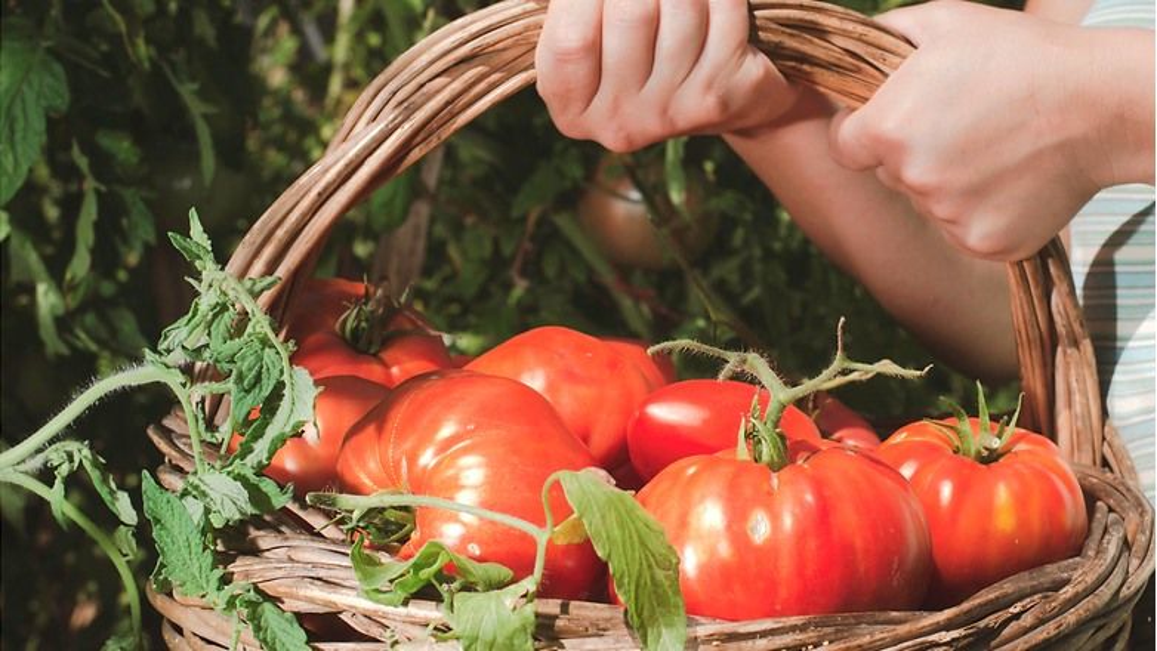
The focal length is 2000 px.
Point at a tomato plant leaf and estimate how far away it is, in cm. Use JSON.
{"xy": [178, 543], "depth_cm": 66.7}
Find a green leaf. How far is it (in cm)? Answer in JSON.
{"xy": [422, 573], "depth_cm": 63.8}
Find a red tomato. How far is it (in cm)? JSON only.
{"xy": [792, 534], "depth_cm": 66.3}
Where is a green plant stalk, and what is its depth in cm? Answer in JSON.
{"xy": [783, 391], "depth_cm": 68.3}
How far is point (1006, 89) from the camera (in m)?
0.752
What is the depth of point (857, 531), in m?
0.668
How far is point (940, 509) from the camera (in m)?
0.731
